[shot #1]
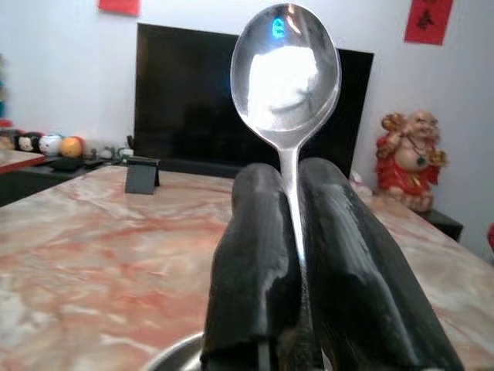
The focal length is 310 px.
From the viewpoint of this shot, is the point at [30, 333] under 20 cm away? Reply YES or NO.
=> NO
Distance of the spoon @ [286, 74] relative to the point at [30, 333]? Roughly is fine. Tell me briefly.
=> roughly 33 cm
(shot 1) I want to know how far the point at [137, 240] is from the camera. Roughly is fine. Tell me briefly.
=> 49 cm from the camera.
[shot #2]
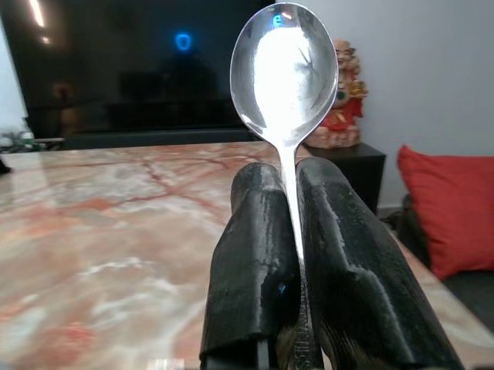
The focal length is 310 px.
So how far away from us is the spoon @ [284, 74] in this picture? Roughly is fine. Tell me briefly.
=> About 12 cm from the camera.
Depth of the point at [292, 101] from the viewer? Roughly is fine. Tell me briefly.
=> 12 cm from the camera.
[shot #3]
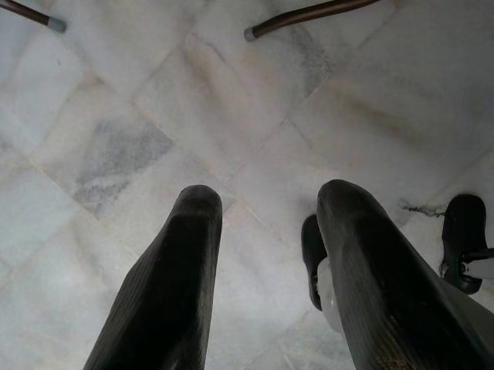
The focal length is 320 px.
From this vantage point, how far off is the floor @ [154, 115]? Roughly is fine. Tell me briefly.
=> Roughly 67 cm from the viewpoint.
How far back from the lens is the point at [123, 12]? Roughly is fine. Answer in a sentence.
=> The point at [123, 12] sits about 67 cm away.
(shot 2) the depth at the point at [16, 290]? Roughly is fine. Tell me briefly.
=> 31 cm, roughly.
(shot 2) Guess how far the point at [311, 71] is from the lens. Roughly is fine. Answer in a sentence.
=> That's 12 cm.
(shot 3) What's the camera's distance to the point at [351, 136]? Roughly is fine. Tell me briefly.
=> Maybe 64 cm.
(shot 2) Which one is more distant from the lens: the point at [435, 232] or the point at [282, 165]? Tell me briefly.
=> The point at [435, 232].
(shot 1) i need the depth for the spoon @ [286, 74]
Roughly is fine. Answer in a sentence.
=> It's roughly 12 cm from the lens.
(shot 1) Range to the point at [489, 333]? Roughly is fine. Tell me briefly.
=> Maybe 36 cm.
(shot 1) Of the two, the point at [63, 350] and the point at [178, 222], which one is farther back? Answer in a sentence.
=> The point at [178, 222] is further away.
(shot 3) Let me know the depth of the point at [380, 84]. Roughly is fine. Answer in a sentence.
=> The point at [380, 84] sits about 63 cm away.
